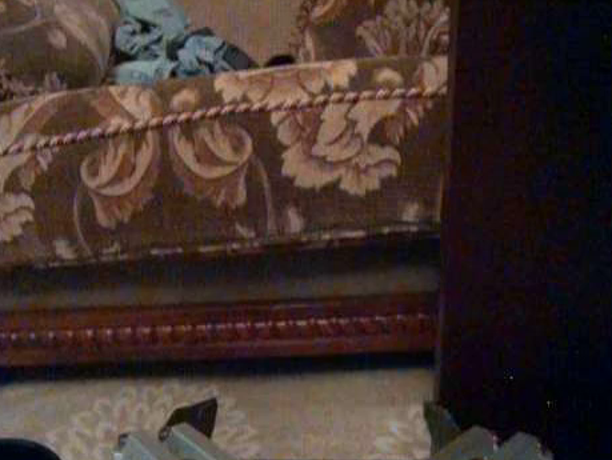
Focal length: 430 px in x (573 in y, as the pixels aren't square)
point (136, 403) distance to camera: 88.0 cm
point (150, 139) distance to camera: 69.7 cm
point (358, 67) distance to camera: 72.3 cm
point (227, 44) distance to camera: 141.4 cm
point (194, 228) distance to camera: 70.6 cm
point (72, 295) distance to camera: 84.0 cm
